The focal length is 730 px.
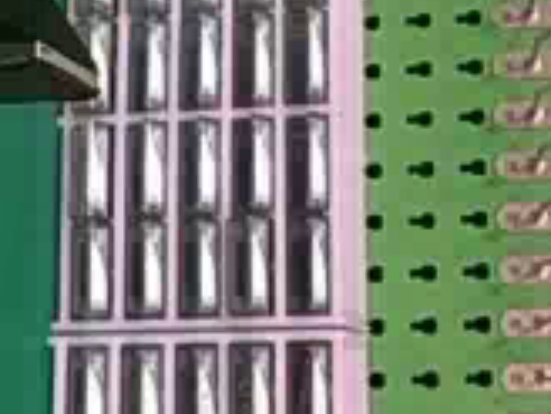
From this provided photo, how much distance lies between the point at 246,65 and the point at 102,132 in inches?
4.81

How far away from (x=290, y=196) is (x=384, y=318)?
0.178m

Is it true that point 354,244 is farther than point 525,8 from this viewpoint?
No

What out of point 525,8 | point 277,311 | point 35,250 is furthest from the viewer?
point 525,8

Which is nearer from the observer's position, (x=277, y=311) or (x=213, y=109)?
(x=277, y=311)

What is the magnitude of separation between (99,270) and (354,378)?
21.2 cm

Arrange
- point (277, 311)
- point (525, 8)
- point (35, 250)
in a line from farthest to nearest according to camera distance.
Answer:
point (525, 8) > point (35, 250) > point (277, 311)

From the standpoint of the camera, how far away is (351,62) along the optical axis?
2.143ft

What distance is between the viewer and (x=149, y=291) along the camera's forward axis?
56.8cm

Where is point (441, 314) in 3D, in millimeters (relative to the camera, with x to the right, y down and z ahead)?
(155, 100, 658)

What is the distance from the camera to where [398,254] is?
68.1 centimetres

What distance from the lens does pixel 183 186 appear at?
584 mm

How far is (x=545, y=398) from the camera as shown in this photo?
24.28 inches

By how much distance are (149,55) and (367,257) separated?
0.257m

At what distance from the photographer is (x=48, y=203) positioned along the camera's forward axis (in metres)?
0.600

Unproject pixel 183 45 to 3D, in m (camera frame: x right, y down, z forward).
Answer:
(-0.067, -0.124, 0.606)

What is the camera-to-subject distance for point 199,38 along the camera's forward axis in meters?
0.603

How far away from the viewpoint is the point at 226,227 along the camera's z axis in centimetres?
56.3

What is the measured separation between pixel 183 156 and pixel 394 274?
0.736 ft

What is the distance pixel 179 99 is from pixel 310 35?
11.3 cm

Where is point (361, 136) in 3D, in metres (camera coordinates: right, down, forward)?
(0.082, -0.065, 0.688)

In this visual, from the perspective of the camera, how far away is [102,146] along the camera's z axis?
0.598 meters

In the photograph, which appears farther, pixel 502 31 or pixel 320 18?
pixel 502 31
